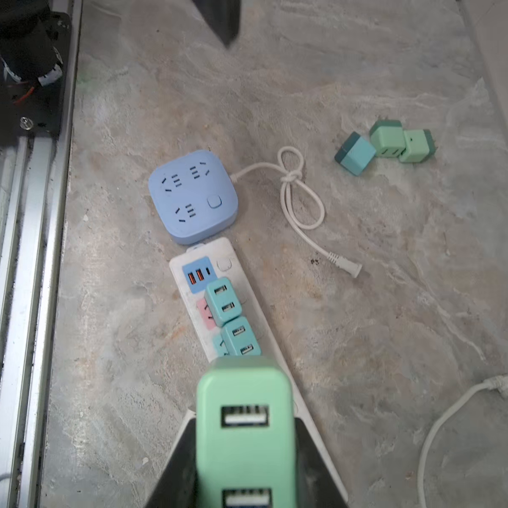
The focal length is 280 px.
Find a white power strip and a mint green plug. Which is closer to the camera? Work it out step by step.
White power strip: pixel (226, 265), depth: about 35.7 cm
Mint green plug: pixel (421, 149), depth: about 45.9 cm
Depths: 35.7 < 45.9
Closer: white power strip
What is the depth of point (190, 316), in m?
0.337
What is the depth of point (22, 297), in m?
0.331
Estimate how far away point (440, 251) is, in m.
0.436
